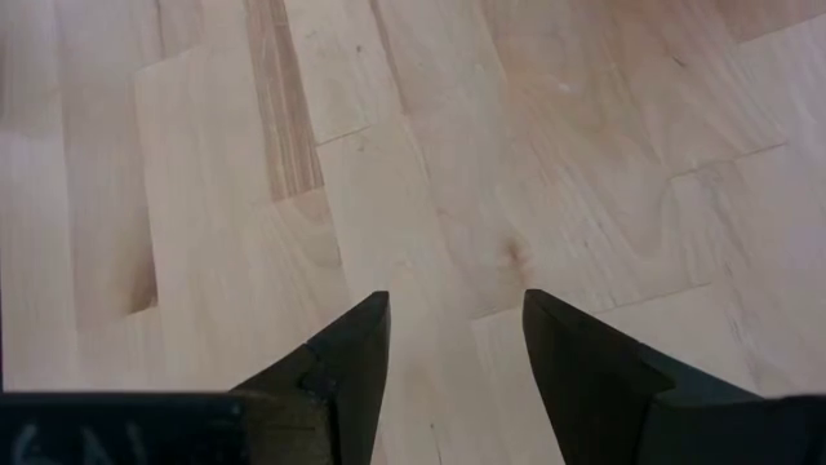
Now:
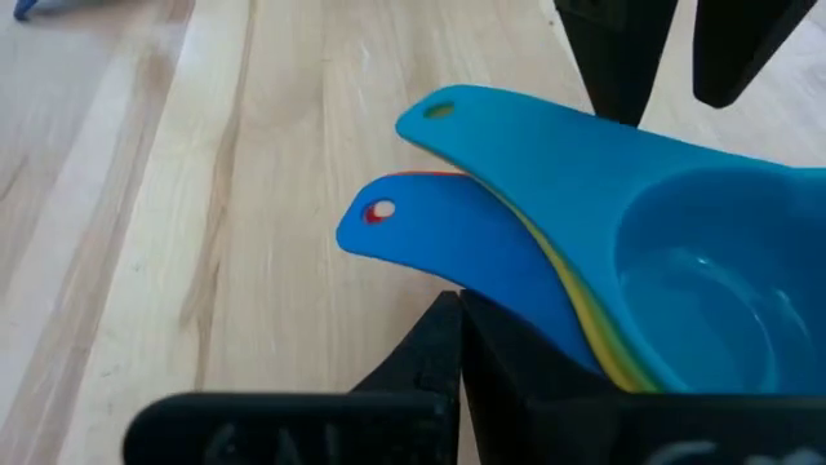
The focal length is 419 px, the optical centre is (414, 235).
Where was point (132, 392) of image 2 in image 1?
[333, 41]
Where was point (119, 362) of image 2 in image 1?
[314, 27]
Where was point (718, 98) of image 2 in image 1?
moved
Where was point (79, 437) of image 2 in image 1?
[309, 73]
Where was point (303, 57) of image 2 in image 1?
out of view
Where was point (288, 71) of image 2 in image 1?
out of view
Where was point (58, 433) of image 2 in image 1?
[294, 75]
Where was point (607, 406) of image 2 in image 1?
on the gripper
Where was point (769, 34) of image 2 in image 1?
moved
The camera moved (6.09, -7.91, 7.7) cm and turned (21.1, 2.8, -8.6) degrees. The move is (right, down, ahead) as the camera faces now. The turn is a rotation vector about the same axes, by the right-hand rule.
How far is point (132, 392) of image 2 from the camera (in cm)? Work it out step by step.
Same point in image 1: (333, 41)
Lens distortion: small
Corrected for the turn = (333, 41) rotated by (-21.1, -2.8, 8.6) degrees = (337, 196)
Shift in x = 337 − 132 = 205 px
Pixels from centre = 337 − 414 = -77 px
Depth = (focal length × move right − pixels from centre × move ahead) ÷ shift = (419 × 6.09 − (-77) × 7.7) ÷ 205 = (2551.71 − (-592.9)) ÷ 205 = 3144.61 ÷ 205 = 15.3 cm
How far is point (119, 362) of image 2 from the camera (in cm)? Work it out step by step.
Same point in image 1: (314, 27)
Lens distortion: small
Corrected for the turn = (314, 27) rotated by (-21.1, -2.8, 8.6) degrees = (322, 182)
Shift in x = 322 − 119 = 203 px
Pixels from centre = 322 − 414 = -92 px
Depth = (focal length × move right − pixels from centre × move ahead) ÷ shift = (419 × 6.09 − (-92) × 7.7) ÷ 203 = (2551.71 − (-708.4)) ÷ 203 = 3260.11 ÷ 203 = 16.1 cm
